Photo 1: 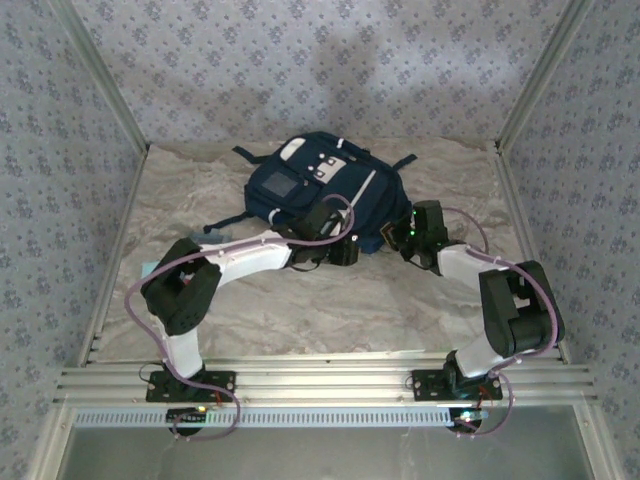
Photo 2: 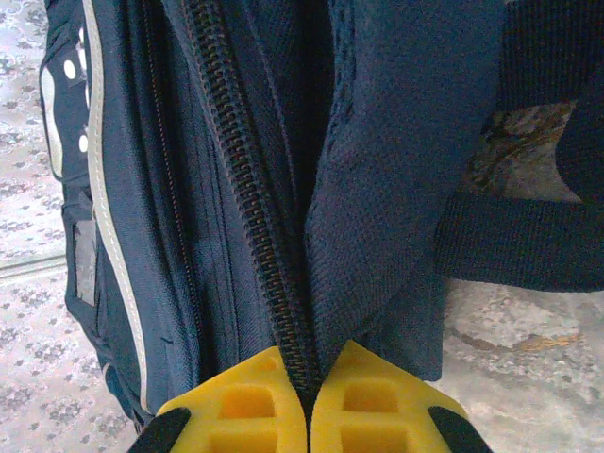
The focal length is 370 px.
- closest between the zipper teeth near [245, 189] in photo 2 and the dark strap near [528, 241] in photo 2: zipper teeth
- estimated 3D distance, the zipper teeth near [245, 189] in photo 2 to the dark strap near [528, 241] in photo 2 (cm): 7.8
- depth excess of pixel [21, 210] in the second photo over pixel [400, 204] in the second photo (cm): 53.2
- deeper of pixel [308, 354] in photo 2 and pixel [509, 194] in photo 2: pixel [509, 194] in photo 2
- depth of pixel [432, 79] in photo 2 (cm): 7.6
